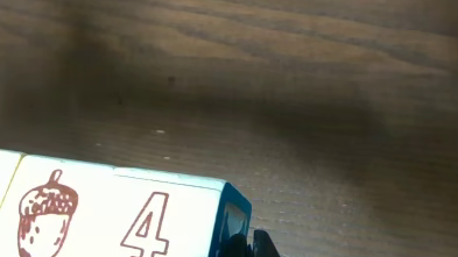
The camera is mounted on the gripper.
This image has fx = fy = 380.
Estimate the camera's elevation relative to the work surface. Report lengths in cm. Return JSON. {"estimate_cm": 21.0}
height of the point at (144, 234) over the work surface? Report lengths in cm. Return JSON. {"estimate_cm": 12.3}
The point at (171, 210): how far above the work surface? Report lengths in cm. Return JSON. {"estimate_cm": 12.2}
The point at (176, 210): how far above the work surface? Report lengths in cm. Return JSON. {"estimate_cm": 12.2}
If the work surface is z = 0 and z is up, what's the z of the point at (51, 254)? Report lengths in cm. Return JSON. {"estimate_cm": 12.4}
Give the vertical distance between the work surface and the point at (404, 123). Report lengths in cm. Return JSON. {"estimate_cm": 0.0}
